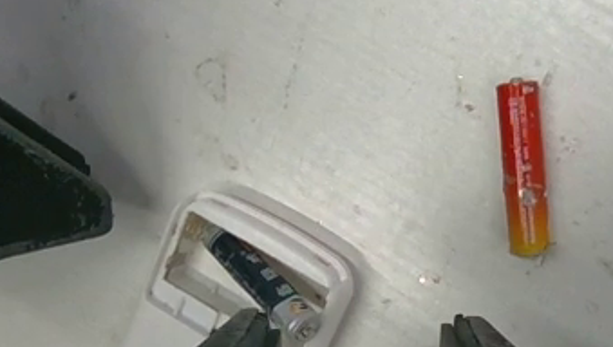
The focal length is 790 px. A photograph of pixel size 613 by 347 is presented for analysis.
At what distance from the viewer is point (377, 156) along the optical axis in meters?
0.211

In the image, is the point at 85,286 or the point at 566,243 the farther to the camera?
the point at 85,286

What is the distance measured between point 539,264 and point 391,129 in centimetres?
5.2

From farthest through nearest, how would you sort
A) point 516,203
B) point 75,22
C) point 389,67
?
point 75,22 → point 389,67 → point 516,203

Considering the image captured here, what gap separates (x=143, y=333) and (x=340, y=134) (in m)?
0.078

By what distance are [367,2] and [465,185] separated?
5.4 cm

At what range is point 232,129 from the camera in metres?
0.227

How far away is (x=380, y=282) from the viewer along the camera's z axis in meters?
0.212

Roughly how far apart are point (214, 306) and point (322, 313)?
0.100 ft

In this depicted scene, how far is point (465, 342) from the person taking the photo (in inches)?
4.64

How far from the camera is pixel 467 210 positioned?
20.2cm

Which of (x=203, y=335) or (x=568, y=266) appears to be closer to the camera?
(x=568, y=266)

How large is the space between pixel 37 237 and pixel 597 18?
15.0cm

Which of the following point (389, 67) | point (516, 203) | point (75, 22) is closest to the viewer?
point (516, 203)

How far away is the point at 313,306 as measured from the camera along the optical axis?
0.205m

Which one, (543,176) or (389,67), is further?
(389,67)

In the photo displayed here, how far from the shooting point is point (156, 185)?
238 millimetres

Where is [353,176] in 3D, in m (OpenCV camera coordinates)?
(0.013, 0.001, 0.214)

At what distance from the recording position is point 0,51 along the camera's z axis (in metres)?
0.257

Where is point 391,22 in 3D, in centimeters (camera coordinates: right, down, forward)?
(2.3, -3.9, 20.7)

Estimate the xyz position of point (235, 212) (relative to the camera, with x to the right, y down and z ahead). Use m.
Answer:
(-0.019, 0.011, 0.217)

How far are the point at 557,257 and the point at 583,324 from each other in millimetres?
18

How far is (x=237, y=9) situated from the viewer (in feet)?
0.736
